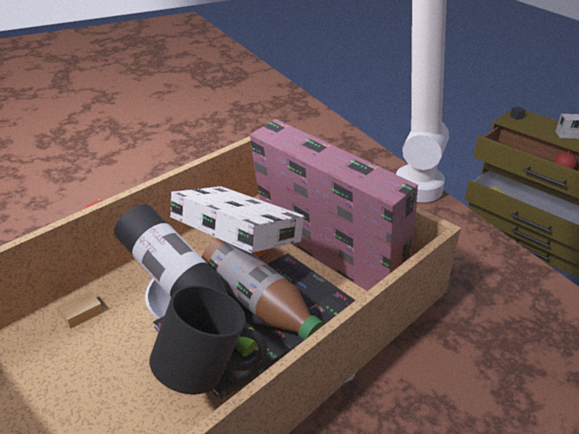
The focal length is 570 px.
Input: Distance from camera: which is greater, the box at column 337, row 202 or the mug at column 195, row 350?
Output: box
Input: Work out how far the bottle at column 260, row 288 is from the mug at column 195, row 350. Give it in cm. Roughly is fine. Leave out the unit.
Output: 14
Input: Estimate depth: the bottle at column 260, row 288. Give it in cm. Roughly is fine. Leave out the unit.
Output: 68
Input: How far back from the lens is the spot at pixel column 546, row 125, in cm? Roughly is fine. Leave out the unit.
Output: 216
